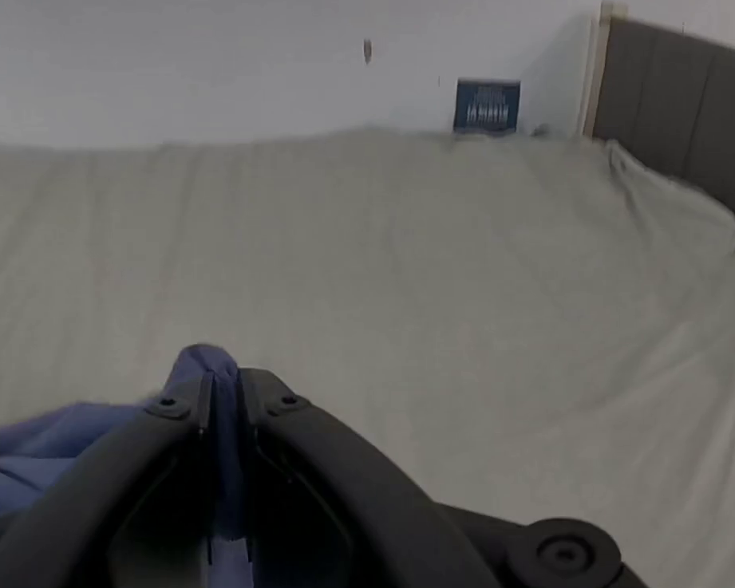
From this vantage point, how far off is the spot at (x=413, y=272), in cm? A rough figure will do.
about 54 cm

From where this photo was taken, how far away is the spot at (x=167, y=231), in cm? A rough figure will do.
about 54 cm

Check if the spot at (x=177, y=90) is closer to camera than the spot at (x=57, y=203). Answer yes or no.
no

